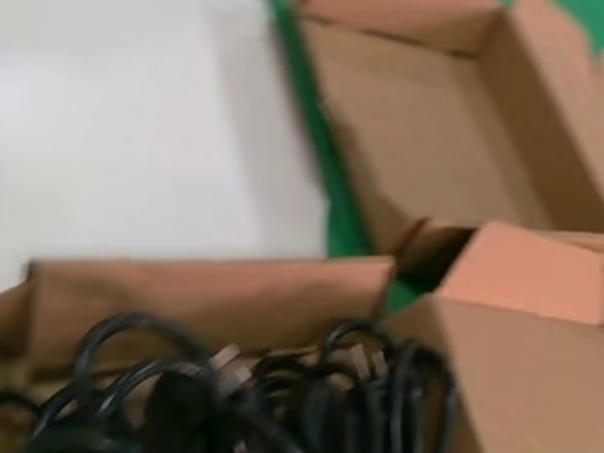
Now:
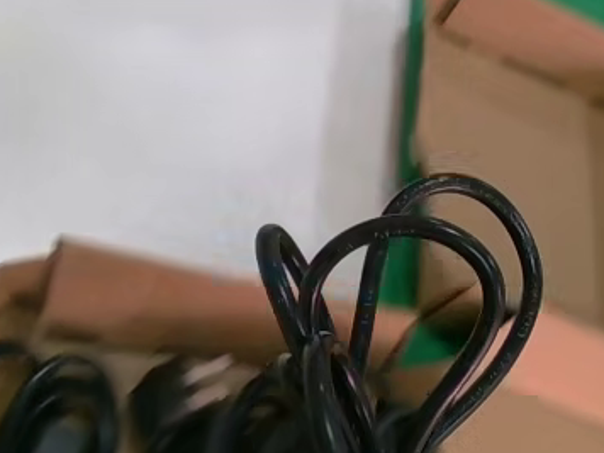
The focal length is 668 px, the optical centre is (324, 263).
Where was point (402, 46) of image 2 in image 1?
[274, 35]
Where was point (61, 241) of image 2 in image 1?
[33, 265]
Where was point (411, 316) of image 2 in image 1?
[385, 261]
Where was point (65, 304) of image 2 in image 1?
[50, 334]
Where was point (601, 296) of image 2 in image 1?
[520, 213]
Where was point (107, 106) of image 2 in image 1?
[12, 140]
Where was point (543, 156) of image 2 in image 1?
[430, 106]
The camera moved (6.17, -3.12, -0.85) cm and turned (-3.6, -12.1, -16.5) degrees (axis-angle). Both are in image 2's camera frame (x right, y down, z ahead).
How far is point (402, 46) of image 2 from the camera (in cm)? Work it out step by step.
Match in image 1: (274, 35)
Lens distortion: small
Without the rotation = (274, 35) rotated by (3.6, 12.1, 16.5) degrees = (491, -1)
Disparity in x = 491 - 402 = 89 px
Pixels from centre = 491 - 324 = 167 px
Depth = (focal length * move right - pixels from centre * move ahead) / disparity = (668 * 6.17 - 167 * (-0.85)) / 89 = (4121.56 - (-141.95)) / 89 = 4263.51 / 89 = 47.9 cm
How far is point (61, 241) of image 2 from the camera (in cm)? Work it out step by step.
Match in image 1: (33, 265)
Lens distortion: small
Without the rotation = (33, 265) rotated by (3.6, 12.1, 16.5) degrees = (202, 166)
Disparity in x = 202 - 61 = 141 px
Pixels from centre = 202 - 324 = -122 px
Depth = (focal length * move right - pixels from centre * move ahead) / disparity = (668 * 6.17 - (-122) * (-0.85)) / 141 = (4121.56 - 103.7) / 141 = 4017.86 / 141 = 28.5 cm
